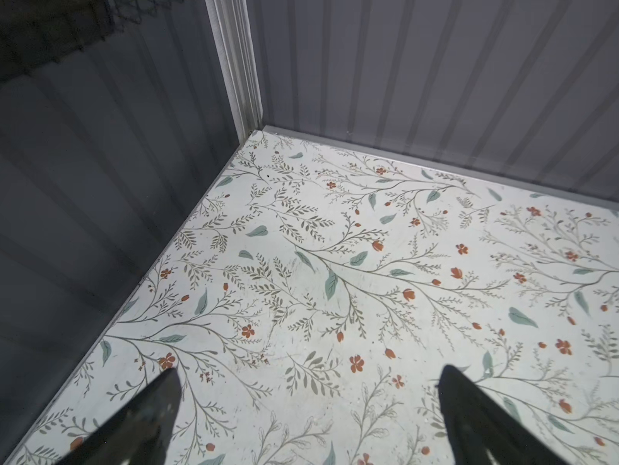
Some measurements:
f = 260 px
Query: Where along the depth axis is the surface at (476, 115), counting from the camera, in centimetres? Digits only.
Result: 41.8
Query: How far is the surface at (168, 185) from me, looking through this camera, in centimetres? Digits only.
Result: 39.9
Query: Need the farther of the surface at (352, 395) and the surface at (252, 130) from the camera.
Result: surface at (252, 130)
